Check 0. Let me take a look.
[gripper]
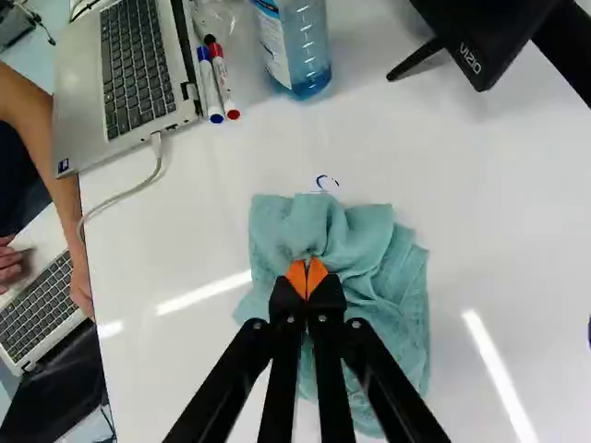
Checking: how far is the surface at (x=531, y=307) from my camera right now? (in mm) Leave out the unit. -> 189
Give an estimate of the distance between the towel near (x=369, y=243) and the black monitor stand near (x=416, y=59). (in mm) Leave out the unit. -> 213
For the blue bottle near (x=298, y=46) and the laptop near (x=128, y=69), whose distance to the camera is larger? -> laptop
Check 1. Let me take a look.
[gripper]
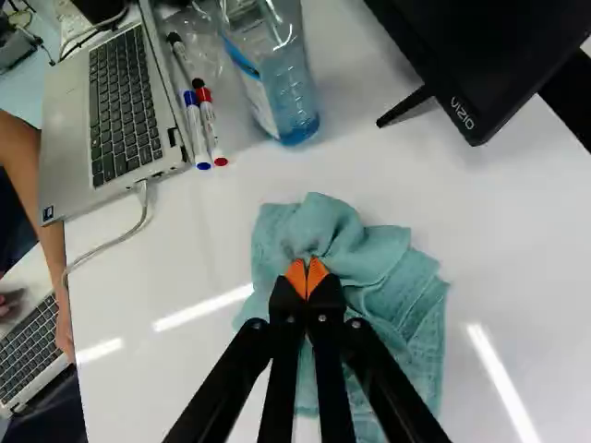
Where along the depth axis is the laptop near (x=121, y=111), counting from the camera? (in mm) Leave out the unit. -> 302
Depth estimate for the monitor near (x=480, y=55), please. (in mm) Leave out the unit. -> 151
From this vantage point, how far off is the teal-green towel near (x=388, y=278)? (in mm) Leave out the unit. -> 188
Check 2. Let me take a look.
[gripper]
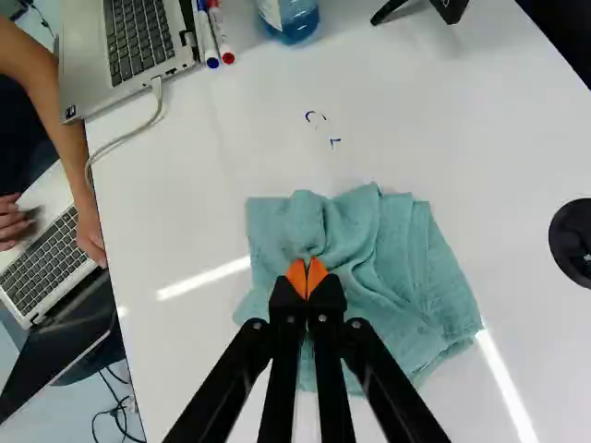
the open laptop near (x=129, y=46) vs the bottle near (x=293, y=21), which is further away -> open laptop
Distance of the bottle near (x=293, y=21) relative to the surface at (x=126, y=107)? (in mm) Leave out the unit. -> 255
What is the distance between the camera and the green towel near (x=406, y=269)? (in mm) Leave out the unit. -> 194
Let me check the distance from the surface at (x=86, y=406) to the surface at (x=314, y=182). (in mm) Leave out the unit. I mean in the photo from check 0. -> 738
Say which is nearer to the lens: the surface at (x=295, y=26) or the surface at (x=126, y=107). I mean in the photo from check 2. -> surface at (x=295, y=26)
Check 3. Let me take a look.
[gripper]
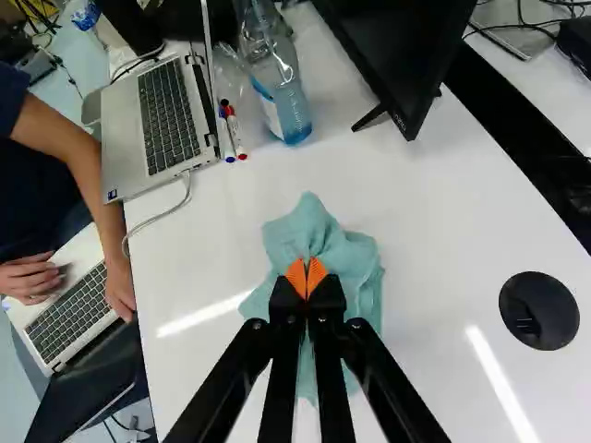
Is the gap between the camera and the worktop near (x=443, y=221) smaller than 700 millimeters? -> yes
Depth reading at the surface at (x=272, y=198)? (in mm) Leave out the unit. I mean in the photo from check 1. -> 251
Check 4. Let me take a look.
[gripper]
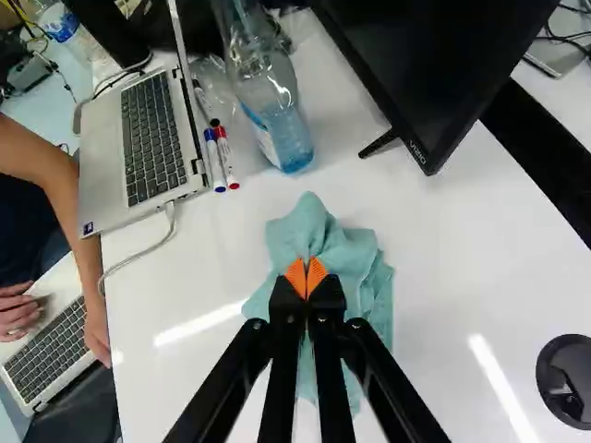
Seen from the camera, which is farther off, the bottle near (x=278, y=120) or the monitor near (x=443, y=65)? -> bottle
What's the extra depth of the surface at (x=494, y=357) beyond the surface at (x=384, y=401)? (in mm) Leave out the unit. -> 130
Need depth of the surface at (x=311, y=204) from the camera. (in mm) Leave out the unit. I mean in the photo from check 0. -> 197
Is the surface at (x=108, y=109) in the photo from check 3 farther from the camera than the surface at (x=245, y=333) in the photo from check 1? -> yes
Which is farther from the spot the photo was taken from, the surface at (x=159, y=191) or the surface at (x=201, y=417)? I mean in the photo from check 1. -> surface at (x=159, y=191)
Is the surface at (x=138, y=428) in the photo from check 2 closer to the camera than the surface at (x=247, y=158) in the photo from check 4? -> no
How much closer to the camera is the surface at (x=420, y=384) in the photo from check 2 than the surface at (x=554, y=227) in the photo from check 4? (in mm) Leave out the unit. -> 60
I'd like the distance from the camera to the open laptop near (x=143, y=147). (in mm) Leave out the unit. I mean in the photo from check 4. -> 374
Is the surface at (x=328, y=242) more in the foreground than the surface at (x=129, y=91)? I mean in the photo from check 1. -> yes
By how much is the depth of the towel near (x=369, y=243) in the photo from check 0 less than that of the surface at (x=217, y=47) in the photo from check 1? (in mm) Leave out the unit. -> 130
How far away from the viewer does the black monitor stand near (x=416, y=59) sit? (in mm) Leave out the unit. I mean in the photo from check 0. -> 236
